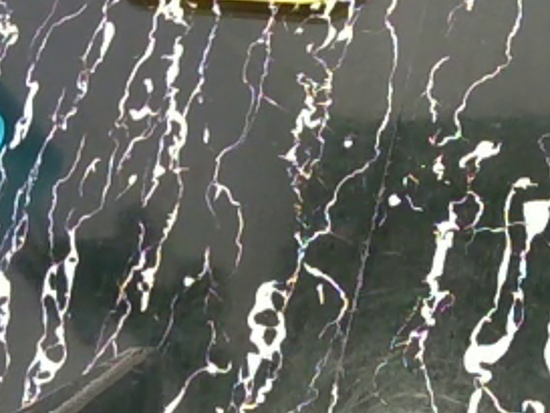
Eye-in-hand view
pixel (x=196, y=353) distance to camera	0.463 metres.
depth at pixel (x=109, y=152)	0.554 metres.
pixel (x=236, y=277) depth	0.467 metres.
closer to camera (pixel (x=218, y=91) vs pixel (x=357, y=375))	Pixel (x=357, y=375).
farther target (pixel (x=258, y=367), pixel (x=9, y=337))	Pixel (x=9, y=337).
